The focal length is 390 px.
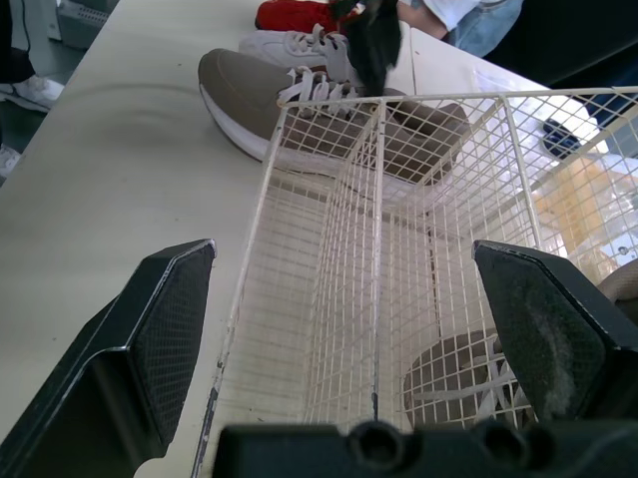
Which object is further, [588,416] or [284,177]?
[284,177]

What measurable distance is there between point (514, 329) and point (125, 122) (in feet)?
1.144

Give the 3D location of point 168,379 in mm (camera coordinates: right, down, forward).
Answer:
(-27, 25, 70)

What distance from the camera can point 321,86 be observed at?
34.4 cm

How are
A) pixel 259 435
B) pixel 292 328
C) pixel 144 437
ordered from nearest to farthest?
pixel 259 435
pixel 144 437
pixel 292 328

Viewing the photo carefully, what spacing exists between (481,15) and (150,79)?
74.4cm

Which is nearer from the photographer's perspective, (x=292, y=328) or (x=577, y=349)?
(x=577, y=349)

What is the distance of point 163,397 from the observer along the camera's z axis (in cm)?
6.8

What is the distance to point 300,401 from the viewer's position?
267mm

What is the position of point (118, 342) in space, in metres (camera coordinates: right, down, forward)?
(-0.030, 0.015, 0.058)

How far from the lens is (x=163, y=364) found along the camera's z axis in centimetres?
6.8

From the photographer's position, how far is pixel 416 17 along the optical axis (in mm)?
791

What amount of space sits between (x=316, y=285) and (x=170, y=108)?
21.0 centimetres

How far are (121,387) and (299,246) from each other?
10.65 inches

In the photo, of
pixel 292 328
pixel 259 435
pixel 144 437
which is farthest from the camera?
pixel 292 328

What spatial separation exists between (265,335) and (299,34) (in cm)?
30.5

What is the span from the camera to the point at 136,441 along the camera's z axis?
2.53 inches

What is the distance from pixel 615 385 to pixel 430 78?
545mm

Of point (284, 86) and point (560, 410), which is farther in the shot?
point (284, 86)

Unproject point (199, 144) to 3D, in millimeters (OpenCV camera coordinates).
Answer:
(-106, -84, 345)

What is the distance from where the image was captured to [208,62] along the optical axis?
327mm

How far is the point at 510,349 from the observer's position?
0.082m

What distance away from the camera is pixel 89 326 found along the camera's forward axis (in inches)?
2.39
